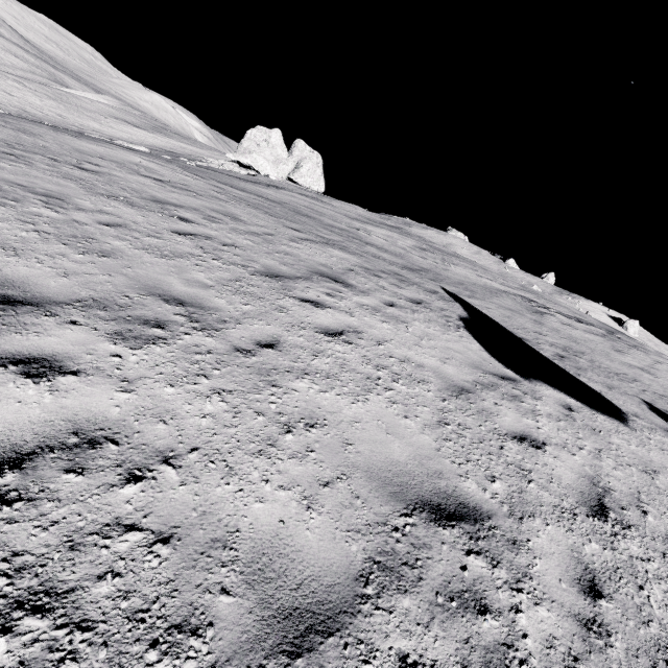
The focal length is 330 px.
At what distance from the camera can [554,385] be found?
726cm

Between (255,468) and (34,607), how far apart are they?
4.71 ft

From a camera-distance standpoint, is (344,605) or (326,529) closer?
(344,605)

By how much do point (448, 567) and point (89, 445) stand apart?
2931mm

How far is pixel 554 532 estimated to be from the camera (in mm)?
3410

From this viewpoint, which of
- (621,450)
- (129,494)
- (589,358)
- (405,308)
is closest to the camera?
(129,494)

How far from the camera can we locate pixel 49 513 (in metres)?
2.05

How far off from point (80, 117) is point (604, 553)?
55.8 m

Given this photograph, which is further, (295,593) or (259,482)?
(259,482)

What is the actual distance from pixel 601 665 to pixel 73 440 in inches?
165

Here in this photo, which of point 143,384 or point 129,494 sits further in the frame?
point 143,384

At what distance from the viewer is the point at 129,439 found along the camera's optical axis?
2.64 metres

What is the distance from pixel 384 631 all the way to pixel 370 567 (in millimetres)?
376

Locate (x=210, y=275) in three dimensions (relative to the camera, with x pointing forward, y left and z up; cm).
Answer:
(576, 213, 102)

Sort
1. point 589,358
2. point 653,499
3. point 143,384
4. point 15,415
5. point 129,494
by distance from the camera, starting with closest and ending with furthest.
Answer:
point 129,494
point 15,415
point 143,384
point 653,499
point 589,358

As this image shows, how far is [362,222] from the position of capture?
858 inches

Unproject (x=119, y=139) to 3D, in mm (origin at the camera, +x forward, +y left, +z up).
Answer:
(34938, 22436, 20362)

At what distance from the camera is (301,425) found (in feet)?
11.3

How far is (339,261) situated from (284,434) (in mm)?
7278

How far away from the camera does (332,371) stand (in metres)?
4.53

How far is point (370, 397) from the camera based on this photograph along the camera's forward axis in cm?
430

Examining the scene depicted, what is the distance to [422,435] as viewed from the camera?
4.01m

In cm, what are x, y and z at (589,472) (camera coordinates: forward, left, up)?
(467, -357, -193)
